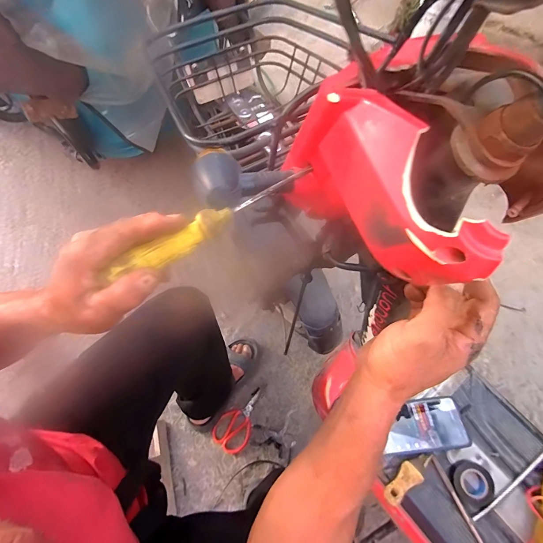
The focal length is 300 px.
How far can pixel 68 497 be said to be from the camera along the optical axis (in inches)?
9.90

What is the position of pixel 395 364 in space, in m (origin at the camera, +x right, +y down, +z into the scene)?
(0.096, 0.072, 0.228)

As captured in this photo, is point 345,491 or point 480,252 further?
point 345,491

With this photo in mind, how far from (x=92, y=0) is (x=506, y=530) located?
1.115 metres

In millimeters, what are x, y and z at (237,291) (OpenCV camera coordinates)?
(-117, 68, 1020)

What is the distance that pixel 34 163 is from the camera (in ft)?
4.628

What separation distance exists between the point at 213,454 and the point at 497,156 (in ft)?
3.003

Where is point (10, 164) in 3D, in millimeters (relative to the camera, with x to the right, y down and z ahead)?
(-1262, -517, 1427)

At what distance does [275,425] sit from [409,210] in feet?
2.771

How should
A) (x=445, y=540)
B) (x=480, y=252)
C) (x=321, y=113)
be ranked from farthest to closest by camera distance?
(x=445, y=540), (x=321, y=113), (x=480, y=252)

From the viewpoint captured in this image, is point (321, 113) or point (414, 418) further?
point (414, 418)

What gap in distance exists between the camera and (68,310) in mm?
235

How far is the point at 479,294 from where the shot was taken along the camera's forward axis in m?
0.240

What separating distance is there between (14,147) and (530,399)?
235.1 cm

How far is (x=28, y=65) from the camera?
585mm

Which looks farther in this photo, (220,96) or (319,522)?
(220,96)

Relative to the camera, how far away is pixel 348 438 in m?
0.255

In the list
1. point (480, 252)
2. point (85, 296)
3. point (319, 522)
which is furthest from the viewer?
point (319, 522)

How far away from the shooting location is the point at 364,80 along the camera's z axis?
0.613 feet

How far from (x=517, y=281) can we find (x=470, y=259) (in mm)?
1092

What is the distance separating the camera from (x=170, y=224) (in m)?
0.238

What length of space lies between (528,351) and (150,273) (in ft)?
3.834

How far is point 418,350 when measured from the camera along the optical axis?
21.6 centimetres
